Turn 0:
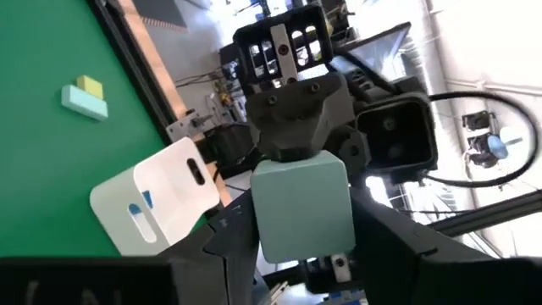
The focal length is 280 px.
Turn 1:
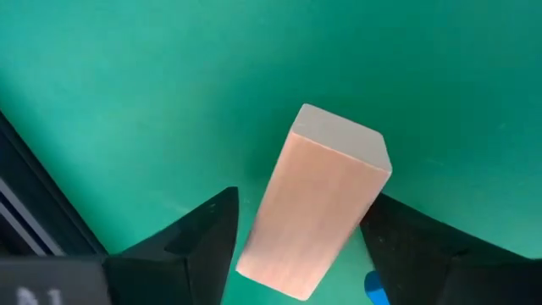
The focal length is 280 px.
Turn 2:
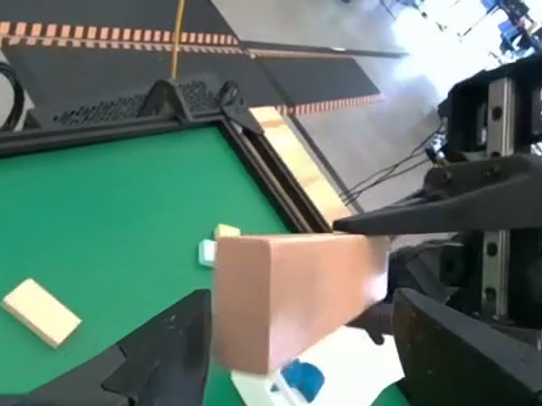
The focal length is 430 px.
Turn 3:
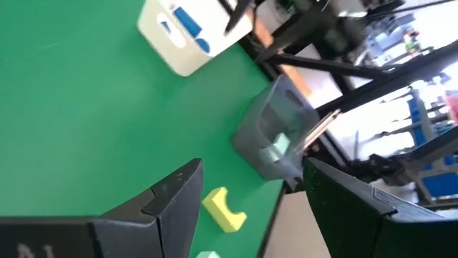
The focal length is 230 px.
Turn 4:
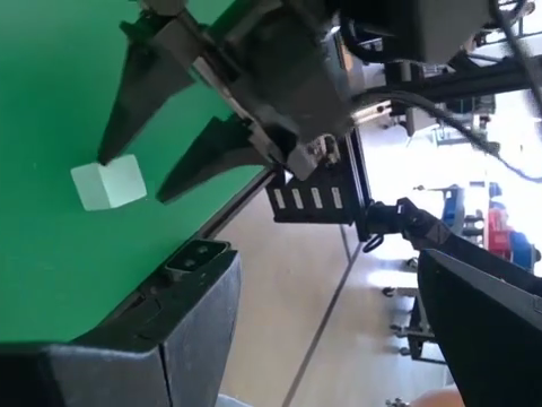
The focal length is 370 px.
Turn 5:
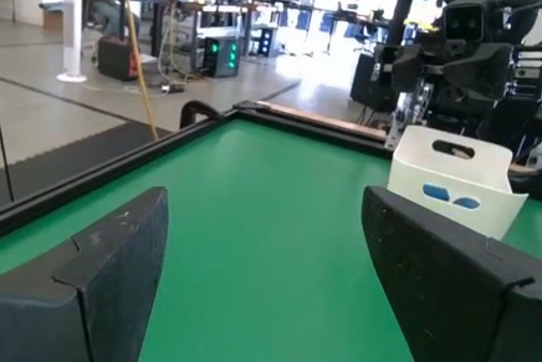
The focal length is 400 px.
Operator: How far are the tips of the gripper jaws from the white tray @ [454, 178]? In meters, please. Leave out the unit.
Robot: 0.392
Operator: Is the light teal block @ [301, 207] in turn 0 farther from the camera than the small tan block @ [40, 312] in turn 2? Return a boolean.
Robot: false
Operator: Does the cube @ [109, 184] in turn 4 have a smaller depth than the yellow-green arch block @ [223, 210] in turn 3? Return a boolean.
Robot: true
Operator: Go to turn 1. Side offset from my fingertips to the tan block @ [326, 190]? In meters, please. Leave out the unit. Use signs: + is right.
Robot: +0.005
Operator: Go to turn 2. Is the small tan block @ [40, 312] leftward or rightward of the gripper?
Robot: left
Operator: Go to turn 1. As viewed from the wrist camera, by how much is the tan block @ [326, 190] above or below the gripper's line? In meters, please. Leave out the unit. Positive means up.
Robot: +0.018
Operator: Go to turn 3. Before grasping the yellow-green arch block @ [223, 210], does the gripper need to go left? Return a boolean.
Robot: true
